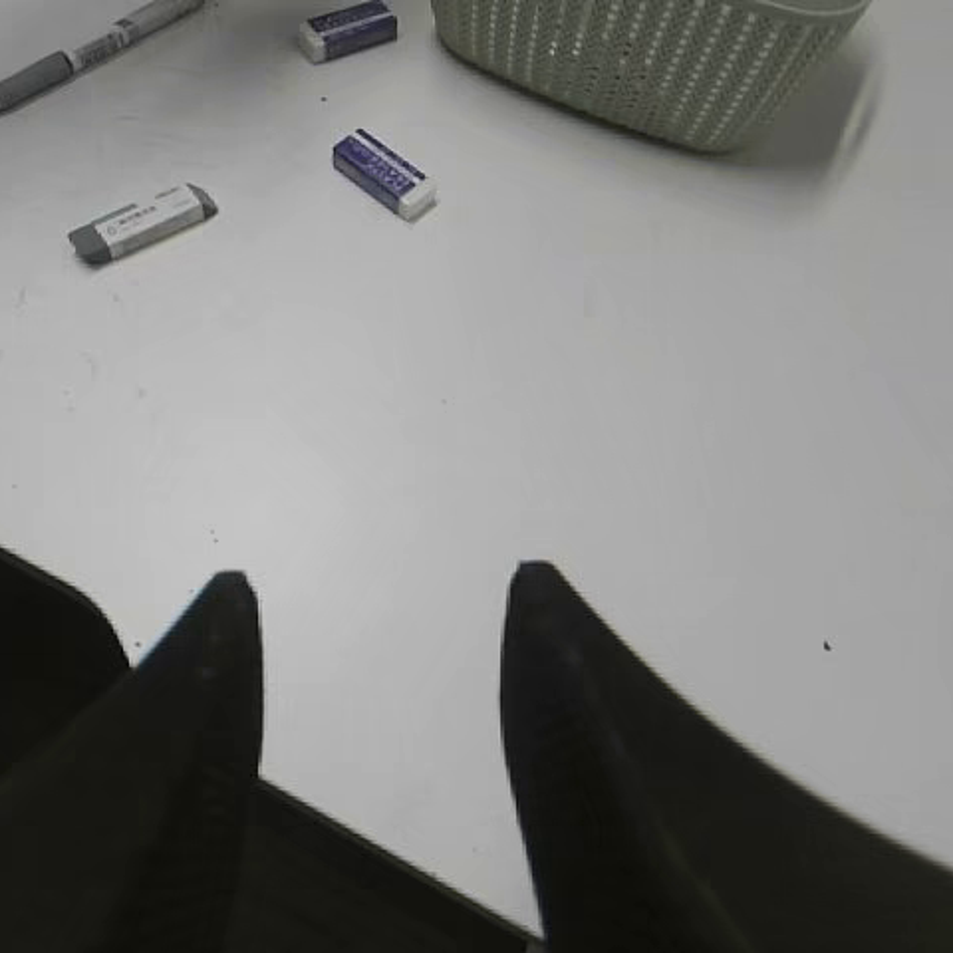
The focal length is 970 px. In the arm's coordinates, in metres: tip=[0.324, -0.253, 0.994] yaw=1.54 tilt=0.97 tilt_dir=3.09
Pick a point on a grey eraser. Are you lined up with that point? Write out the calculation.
Grey eraser: pixel (139, 223)
Going straight down, the gripper lands at: (358, 874)
Gap right in the picture ≈ -0.093 m
Gap up in the picture ≈ 0.253 m
Picture right, in the arm's axes = (cos(yaw), sin(yaw)) = (cos(1.54), sin(1.54)) = (0.031, 1.000)
Picture up, in the arm's axes = (-sin(yaw), cos(yaw)) = (-1.000, 0.031)
Move = gap right × picture right + gap up × picture up = -0.093 × (0.031, 1.000) + 0.253 × (-1.000, 0.031) = (-0.256, -0.085) m
Target = tip + move = (0.324, -0.253) + (-0.256, -0.085) = (0.068, -0.338) m
Distance to move = √((-0.256)² + (-0.085)²) = 0.270 m
Lined up (within 0.02 m)? 0.270 ≥ 0.02, so no
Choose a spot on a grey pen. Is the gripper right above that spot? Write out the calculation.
Grey pen: pixel (78, 60)
Going straight down, the gripper lands at: (358, 874)
Gap right in the picture ≈ -0.133 m
Gap up in the picture ≈ 0.357 m
Picture right, in the arm's axes = (cos(yaw), sin(yaw)) = (cos(1.54), sin(1.54)) = (0.031, 1.000)
Picture up, in the arm's axes = (-sin(yaw), cos(yaw)) = (-1.000, 0.031)
Move = gap right × picture right + gap up × picture up = -0.133 × (0.031, 1.000) + 0.357 × (-1.000, 0.031) = (-0.361, -0.122) m
Target = tip + move = (0.324, -0.253) + (-0.361, -0.122) = (-0.037, -0.375) m
Distance to move = √((-0.361)² + (-0.122)²) = 0.381 m
Lined up (within 0.02 m)? 0.381 ≥ 0.02, so no
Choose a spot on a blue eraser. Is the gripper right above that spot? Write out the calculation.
Blue eraser: pixel (384, 173)
Going straight down, the gripper lands at: (358, 874)
Gap right in the picture ≈ 0.011 m
Gap up in the picture ≈ 0.288 m
Picture right, in the arm's axes = (cos(yaw), sin(yaw)) = (cos(1.54), sin(1.54)) = (0.031, 1.000)
Picture up, in the arm's axes = (-sin(yaw), cos(yaw)) = (-1.000, 0.031)
Move = gap right × picture right + gap up × picture up = 0.011 × (0.031, 1.000) + 0.288 × (-1.000, 0.031) = (-0.288, 0.020) m
Target = tip + move = (0.324, -0.253) + (-0.288, 0.020) = (0.036, -0.233) m
Distance to move = √((-0.288)² + 0.020²) = 0.289 m
Lined up (within 0.02 m)? 0.289 ≥ 0.02, so no
